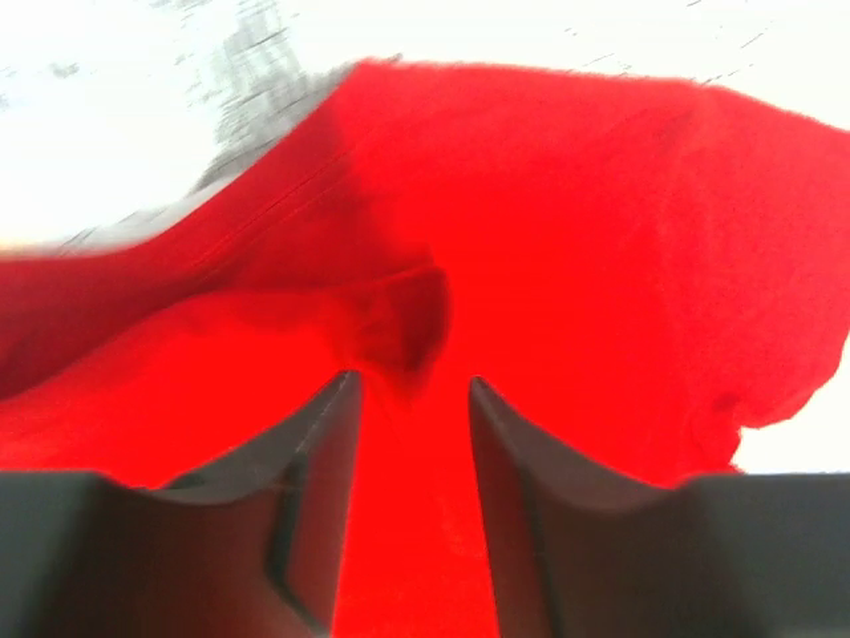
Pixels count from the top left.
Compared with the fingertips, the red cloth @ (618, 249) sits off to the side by 8.8cm to the right.
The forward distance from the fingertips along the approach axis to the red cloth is 8.6cm.
